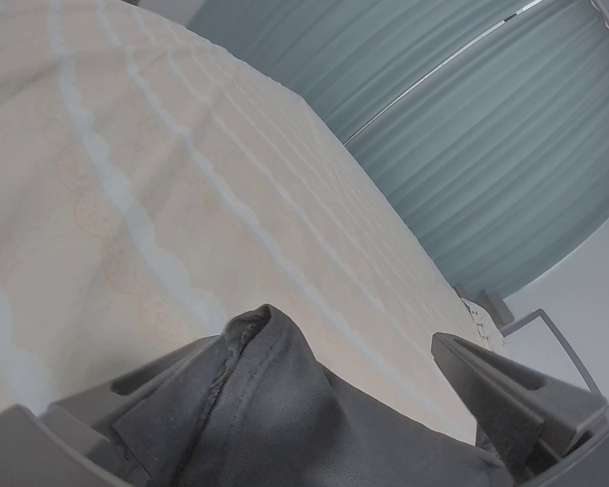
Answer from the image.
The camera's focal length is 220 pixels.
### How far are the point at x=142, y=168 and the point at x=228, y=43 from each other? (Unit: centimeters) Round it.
about 180 centimeters

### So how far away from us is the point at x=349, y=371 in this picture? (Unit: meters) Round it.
about 0.15 meters

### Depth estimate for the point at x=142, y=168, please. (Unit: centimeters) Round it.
about 12 centimeters

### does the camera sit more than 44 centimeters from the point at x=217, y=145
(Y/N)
N

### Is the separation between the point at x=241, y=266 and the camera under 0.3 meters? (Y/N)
Y

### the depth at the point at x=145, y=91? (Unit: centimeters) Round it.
about 15 centimeters

